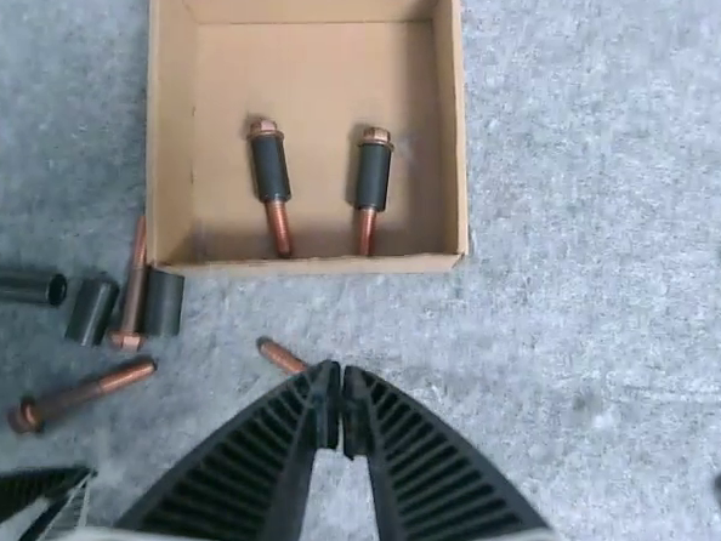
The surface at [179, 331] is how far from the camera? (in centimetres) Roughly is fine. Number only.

31

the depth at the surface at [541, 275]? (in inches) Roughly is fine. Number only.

12

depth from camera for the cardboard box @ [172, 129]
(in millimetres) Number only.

288

